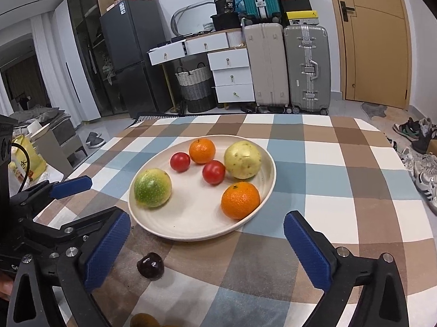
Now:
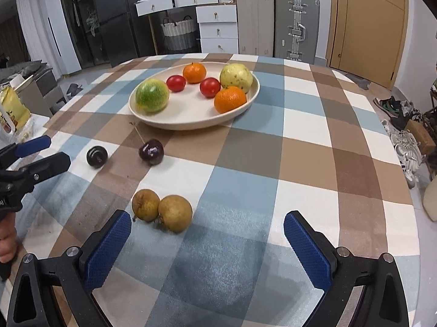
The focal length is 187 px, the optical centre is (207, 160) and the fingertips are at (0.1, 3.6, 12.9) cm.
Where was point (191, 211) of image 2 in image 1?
out of view
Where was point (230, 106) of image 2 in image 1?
[240, 213]
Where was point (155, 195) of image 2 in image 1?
[153, 321]
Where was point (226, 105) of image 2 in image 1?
[235, 211]
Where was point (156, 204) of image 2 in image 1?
out of view
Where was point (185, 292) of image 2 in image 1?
out of view
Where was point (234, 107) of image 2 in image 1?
[244, 215]
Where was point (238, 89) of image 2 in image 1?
[248, 186]
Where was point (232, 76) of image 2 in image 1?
[235, 159]
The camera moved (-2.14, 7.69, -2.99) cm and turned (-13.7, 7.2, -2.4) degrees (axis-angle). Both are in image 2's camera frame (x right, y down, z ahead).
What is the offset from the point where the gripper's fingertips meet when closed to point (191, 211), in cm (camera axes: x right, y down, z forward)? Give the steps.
Match in image 1: out of view, so can't triangulate
Depth by eye ≈ 15.6 cm
Right of the camera ≈ -1.4 cm
Down from the camera ≈ 4.4 cm
From the fingertips = (right, down, depth) - fingertips = (-1.4, 4.4, 15.6) - (0.1, 3.6, 12.9) = (-1.5, 0.8, 2.7) cm
Between the fingers? no
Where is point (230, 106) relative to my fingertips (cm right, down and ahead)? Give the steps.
Match in image 1: (240, 213)
Lens distortion: small
Without the rotation = (240, 213) rotated by (13.7, -7.2, 2.4) degrees = (214, 167)
Parallax in y = 167 - 106 = 61 px
Pixels from centre = 167 - 160 = 7 px
Depth = (focal length × move down - pixels from centre × move ahead) / parallax = (187 × 7.69 - 7 × (-2.99)) / 61 = (1438.03 - (-20.93)) / 61 = 1458.96 / 61 = 23.9 cm
Right of the camera ≈ 3.1 cm
Down from the camera ≈ -7.2 cm
From the fingertips = (right, down, depth) - fingertips = (3.1, -7.2, 23.9) - (0.1, 3.6, 12.9) = (3.0, -10.8, 11.0) cm
Between the fingers? no
